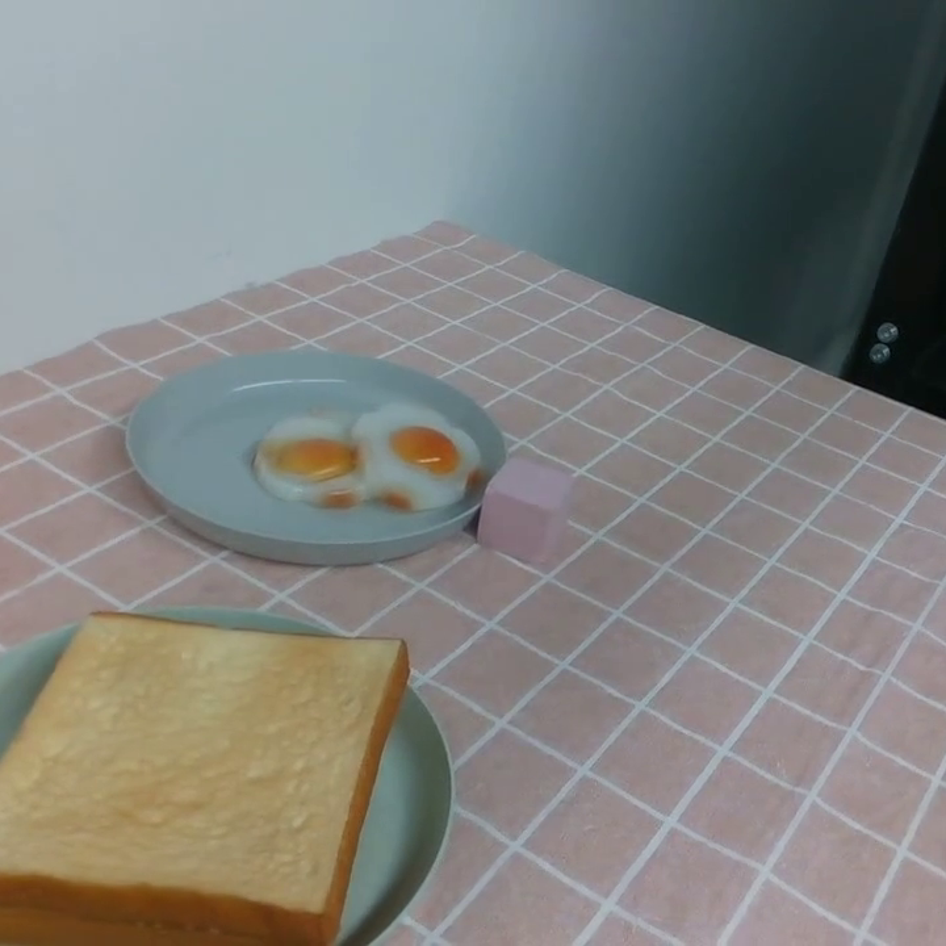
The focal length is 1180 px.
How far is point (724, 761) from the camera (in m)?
0.51
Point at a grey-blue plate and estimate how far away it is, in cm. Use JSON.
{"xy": [209, 411], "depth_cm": 65.0}
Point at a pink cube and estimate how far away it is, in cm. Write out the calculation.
Location: (524, 503)
Edge pixels: (509, 555), (540, 464)
Size in pixels = sqrt((540 - 509)^2 + (555 - 464)^2) = 96 px
Real size: about 5.1 cm
Distance from the camera = focal length * real size / size in pixels = 1180 * 5.1 / 96 = 62.7 cm
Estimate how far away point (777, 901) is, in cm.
44.5
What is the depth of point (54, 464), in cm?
58.3
